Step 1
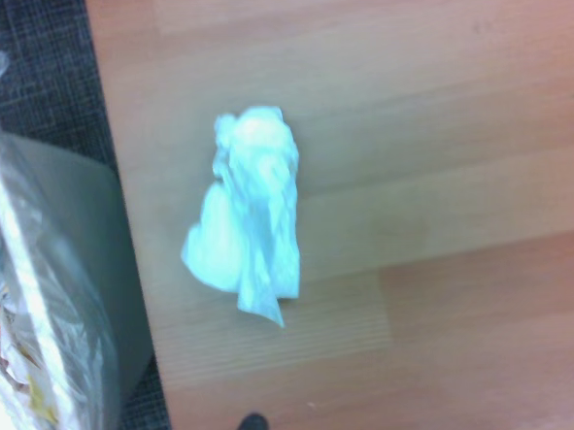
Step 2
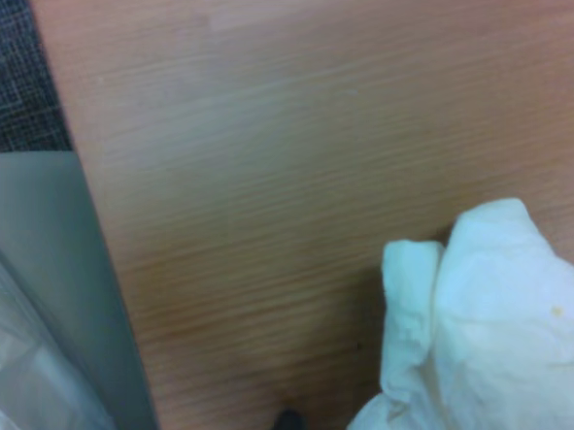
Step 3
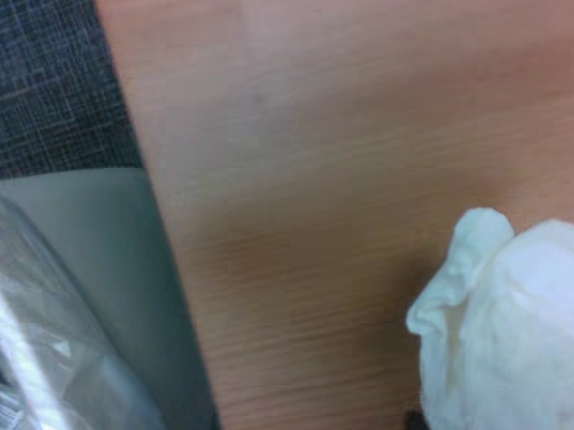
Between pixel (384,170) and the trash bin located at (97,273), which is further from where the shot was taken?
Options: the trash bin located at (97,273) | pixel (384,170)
the trash bin located at (97,273)

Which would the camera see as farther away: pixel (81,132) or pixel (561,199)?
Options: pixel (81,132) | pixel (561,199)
pixel (81,132)

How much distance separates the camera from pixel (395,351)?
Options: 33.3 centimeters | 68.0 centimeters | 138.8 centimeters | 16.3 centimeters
16.3 centimeters

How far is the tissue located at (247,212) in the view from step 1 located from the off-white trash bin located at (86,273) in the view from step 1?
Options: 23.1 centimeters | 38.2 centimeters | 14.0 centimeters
23.1 centimeters

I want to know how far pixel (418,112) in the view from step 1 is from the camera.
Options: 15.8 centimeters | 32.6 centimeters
32.6 centimeters

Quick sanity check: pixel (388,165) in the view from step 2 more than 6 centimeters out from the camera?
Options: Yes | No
Yes

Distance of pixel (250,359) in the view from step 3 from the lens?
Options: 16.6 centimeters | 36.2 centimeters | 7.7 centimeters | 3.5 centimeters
16.6 centimeters

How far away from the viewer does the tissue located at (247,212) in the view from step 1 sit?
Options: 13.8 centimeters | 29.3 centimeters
29.3 centimeters

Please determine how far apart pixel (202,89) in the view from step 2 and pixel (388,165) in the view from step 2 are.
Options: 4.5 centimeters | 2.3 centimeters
4.5 centimeters

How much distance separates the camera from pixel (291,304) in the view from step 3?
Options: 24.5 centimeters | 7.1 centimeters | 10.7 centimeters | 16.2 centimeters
16.2 centimeters

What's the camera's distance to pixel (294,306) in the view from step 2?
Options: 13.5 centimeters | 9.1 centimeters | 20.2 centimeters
13.5 centimeters

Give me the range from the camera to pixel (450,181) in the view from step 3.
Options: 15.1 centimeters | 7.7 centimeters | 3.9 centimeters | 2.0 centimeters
15.1 centimeters

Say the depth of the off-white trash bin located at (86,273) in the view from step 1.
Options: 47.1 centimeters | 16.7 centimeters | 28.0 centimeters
47.1 centimeters

